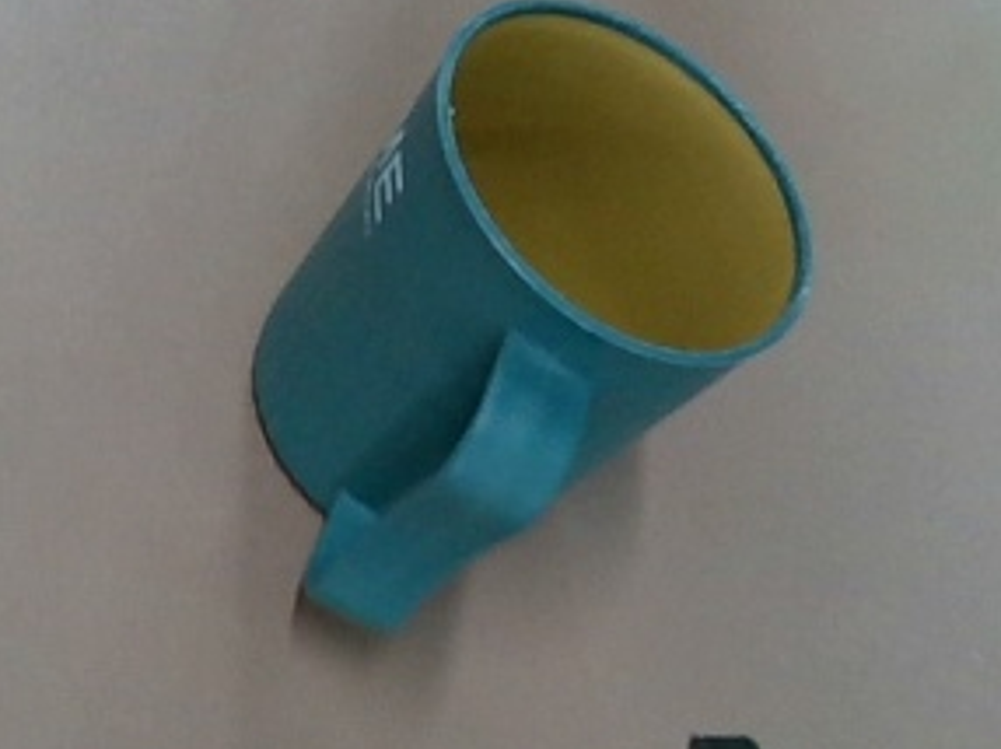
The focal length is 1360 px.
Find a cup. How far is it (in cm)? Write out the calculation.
Position in the image: (568, 243)
Endpoints: (274, 446), (731, 99)
Apparent size = sqrt((731 - 274)^2 + (446 - 99)^2) = 574 px
True size: about 11.9 cm
Depth = focal length * true size / apparent size = 1360 * 11.9 / 574 = 28.2 cm
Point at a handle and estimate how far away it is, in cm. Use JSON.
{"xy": [383, 558], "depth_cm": 24.3}
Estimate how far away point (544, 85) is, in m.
0.28
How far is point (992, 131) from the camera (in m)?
0.52
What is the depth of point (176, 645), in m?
0.26
